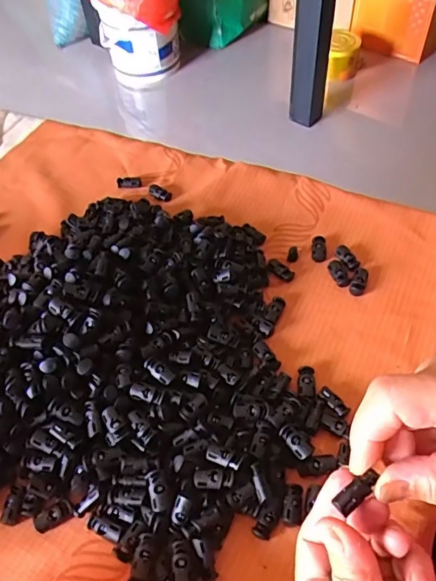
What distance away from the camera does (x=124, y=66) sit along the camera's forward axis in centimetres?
158.2

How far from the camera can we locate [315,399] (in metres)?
0.379

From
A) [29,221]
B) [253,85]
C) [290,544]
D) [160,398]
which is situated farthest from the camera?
[253,85]

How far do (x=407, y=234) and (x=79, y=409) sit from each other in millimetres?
353

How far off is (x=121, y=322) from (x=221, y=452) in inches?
5.09

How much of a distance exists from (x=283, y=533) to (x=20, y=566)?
0.179m

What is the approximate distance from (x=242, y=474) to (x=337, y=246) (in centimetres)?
24.6

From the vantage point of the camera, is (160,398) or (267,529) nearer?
(267,529)

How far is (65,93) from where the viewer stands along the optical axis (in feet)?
6.267

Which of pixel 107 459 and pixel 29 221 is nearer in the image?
pixel 107 459

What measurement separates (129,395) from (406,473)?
0.210m

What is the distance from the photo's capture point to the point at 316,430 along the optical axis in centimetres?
36.7

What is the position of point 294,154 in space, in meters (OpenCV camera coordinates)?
(0.288, -0.510, 1.864)

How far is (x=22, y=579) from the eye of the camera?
0.321 meters

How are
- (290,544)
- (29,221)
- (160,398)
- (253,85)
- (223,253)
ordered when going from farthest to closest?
(253,85), (29,221), (223,253), (160,398), (290,544)

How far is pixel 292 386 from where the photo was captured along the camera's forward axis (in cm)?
39.2

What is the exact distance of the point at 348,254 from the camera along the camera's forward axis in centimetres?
47.2

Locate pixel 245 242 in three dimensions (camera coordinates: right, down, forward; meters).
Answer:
(0.028, -0.048, 0.487)

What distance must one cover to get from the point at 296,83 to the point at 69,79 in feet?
2.999

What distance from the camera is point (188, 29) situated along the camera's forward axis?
165.3 cm

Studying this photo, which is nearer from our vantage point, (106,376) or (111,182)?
(106,376)

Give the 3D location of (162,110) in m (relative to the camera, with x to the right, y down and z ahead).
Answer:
(-0.189, -0.617, 1.712)

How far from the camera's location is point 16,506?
0.343 m
